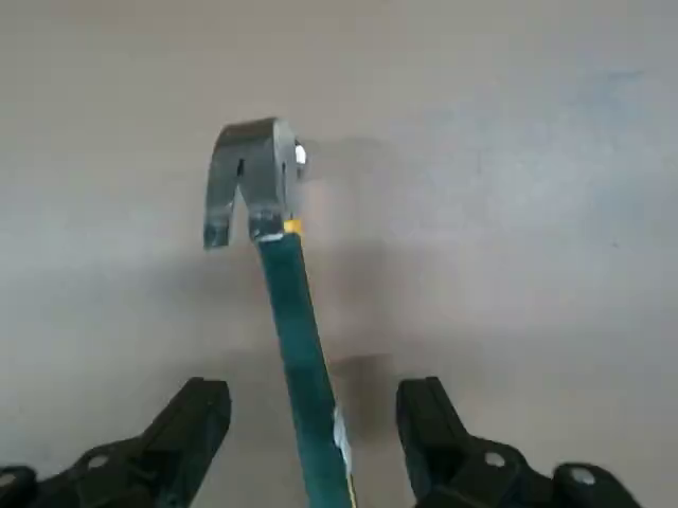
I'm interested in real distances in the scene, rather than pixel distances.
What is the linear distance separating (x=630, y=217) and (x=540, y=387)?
0.317 ft

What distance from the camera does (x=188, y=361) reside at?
220 millimetres

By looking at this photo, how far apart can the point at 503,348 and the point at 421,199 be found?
0.286ft

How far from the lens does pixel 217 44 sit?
0.210 meters

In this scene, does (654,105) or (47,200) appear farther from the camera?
(47,200)

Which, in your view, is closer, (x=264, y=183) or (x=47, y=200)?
(x=264, y=183)

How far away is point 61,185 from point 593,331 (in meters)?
0.289

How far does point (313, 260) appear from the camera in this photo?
0.213 meters

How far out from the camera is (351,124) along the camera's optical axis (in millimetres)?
208

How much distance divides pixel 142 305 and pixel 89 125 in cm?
10.0

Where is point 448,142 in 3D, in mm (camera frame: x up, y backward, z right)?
(58, -205, 53)

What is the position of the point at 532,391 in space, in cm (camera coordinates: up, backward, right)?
(-6.8, -20.9, 9.7)

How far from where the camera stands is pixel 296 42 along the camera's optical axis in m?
0.208

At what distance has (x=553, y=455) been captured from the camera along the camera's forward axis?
21.0 cm

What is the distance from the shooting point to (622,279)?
203mm

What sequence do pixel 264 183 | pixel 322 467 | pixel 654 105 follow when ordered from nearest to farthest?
pixel 264 183, pixel 322 467, pixel 654 105

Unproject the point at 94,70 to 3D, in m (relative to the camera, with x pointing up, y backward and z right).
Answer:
(0.100, -0.215, -0.131)

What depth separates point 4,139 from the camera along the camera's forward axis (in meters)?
0.220

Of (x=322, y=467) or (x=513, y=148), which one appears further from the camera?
(x=513, y=148)

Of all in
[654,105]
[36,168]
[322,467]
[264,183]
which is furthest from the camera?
[36,168]

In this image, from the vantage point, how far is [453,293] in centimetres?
20.9

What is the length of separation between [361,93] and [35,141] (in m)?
0.177

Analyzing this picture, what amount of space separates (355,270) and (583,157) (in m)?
0.126
